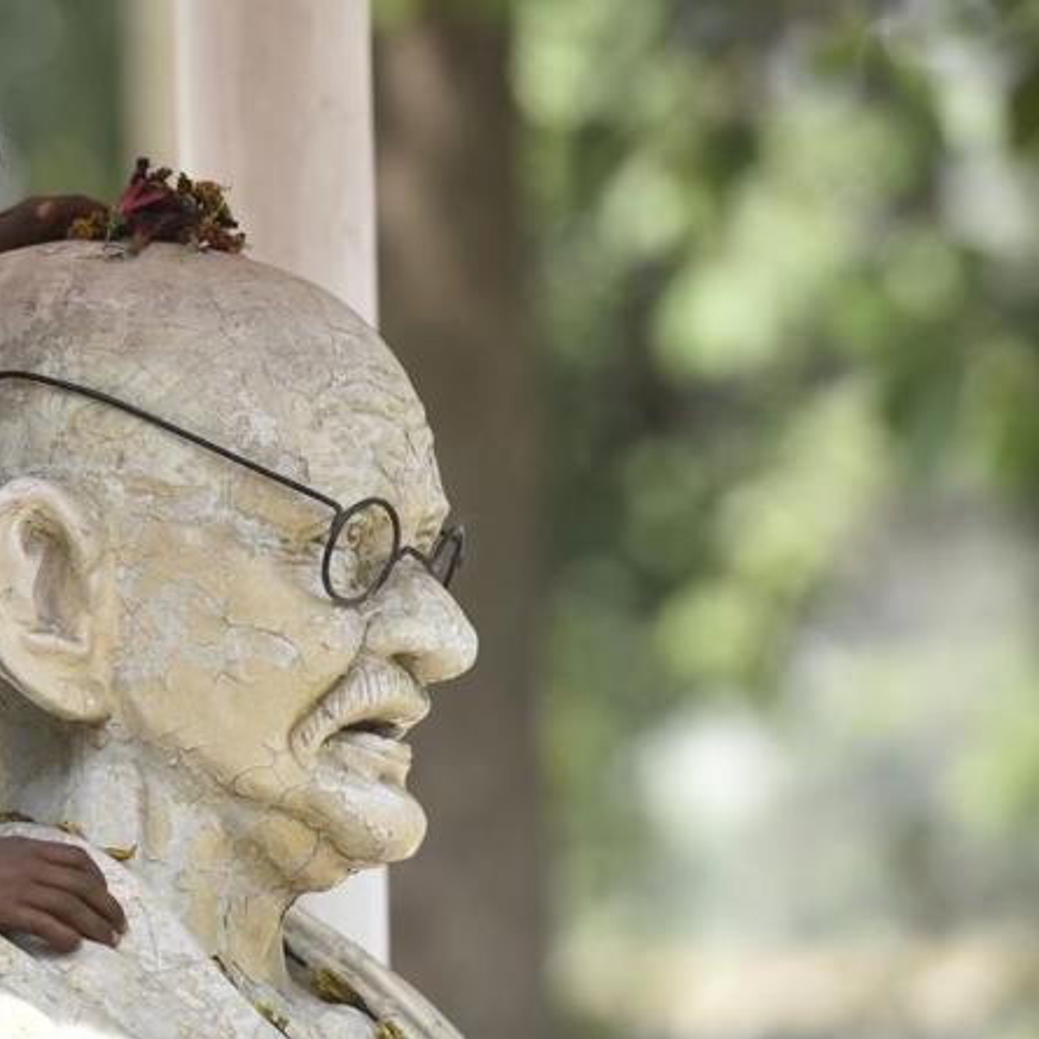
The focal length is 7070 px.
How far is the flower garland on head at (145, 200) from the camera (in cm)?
791.0
